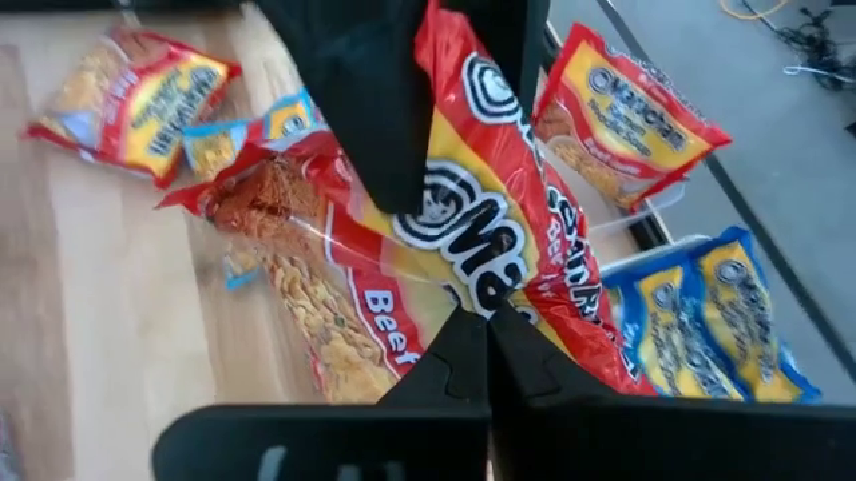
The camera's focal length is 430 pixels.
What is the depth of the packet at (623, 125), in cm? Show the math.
Real size ≈ 14.4 cm
Edges: (554, 66), (684, 177)
Size in the image = √((684 - 554)² + (177 - 66)²) = 171 px
Depth = focal length · real size / size in the image = 430 · 14.4 / 171 = 36.2 cm
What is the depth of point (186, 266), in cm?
33.7
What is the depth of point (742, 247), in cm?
33.6
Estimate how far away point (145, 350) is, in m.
0.31
